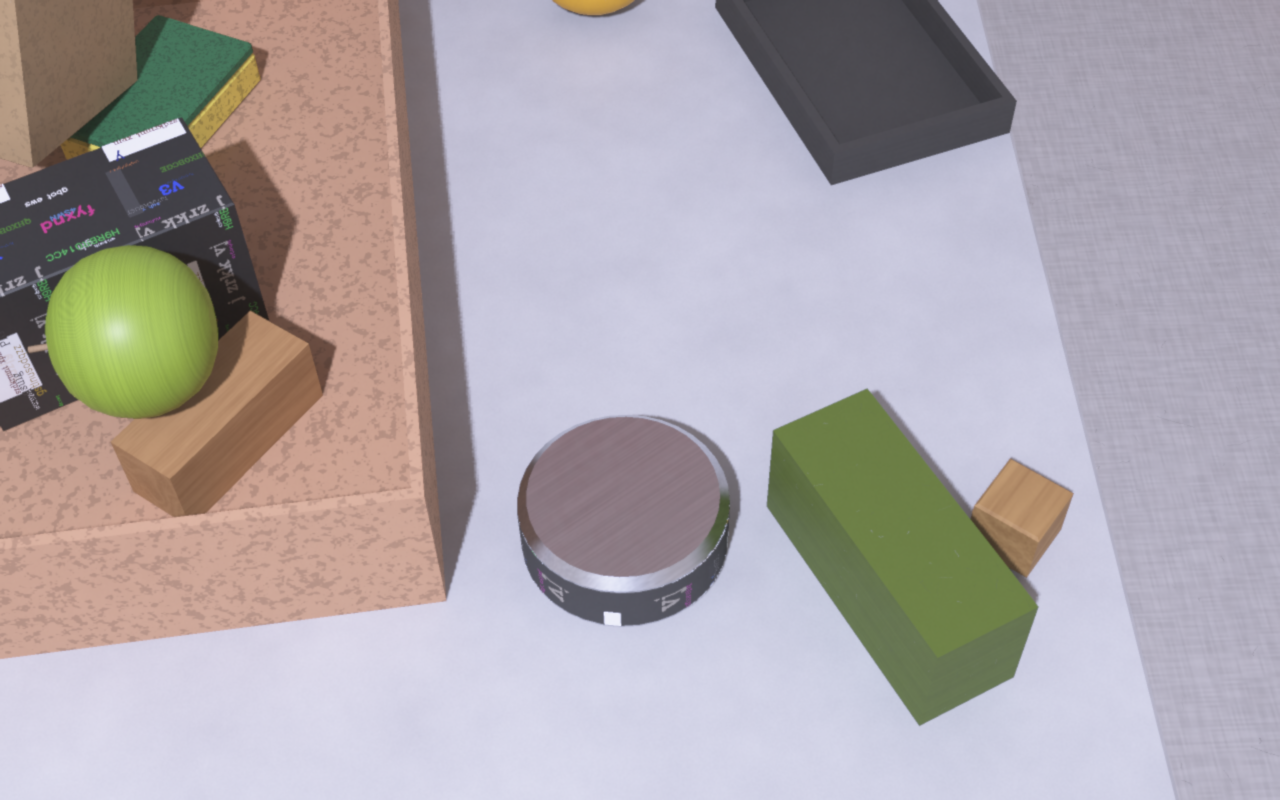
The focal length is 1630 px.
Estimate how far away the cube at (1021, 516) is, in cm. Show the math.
Real size ~ 3.3 cm
Endpoints: (985, 490), (1053, 539)
Size in pixels = sqrt((1053 - 985)**2 + (539 - 490)**2) = 84 px
Depth = focal length * real size / size in pixels = 1630 * 3.3 / 84 = 64.0 cm
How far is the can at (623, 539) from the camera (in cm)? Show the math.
Real size ~ 8.7 cm
Endpoints: (623, 415), (623, 626)
Size in pixels = 626 - 415 = 211 px
Depth = focal length * real size / size in pixels = 1630 * 8.7 / 211 = 67.2 cm
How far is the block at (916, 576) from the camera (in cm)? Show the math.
Real size ~ 12.6 cm
Endpoints: (805, 416), (993, 687)
Size in pixels = sqrt((993 - 805)**2 + (687 - 416)**2) = 330 px
Depth = focal length * real size / size in pixels = 1630 * 12.6 / 330 = 62.2 cm
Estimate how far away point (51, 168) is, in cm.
69.9
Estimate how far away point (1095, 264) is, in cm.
171.6
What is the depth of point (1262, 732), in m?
1.387
